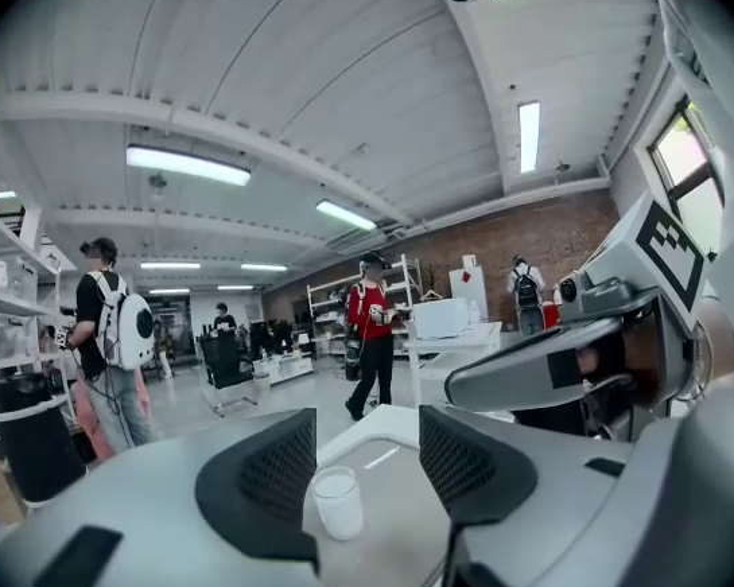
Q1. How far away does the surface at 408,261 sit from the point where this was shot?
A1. 4.10 m

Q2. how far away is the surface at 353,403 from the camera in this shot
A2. 1.73 m

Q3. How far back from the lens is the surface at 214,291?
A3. 4.76 m

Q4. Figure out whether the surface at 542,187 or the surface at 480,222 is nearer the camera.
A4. The surface at 542,187

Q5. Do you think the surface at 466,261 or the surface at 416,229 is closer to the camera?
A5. The surface at 466,261

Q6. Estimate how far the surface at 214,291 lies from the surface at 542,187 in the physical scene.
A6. 7.46 m

